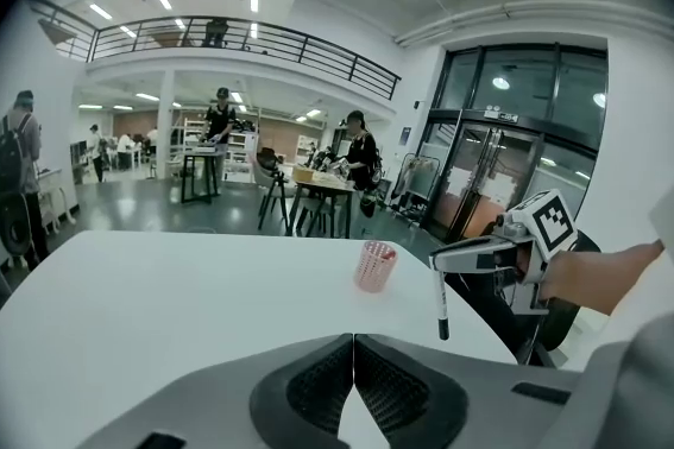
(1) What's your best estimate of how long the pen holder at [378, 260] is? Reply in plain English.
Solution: The longest visible dimension of the pen holder at [378, 260] is 0.124m.
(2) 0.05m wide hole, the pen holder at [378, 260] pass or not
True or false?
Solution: False.
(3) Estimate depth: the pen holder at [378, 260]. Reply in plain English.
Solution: Looking through the camera, the pen holder at [378, 260] is about 0.380m away.
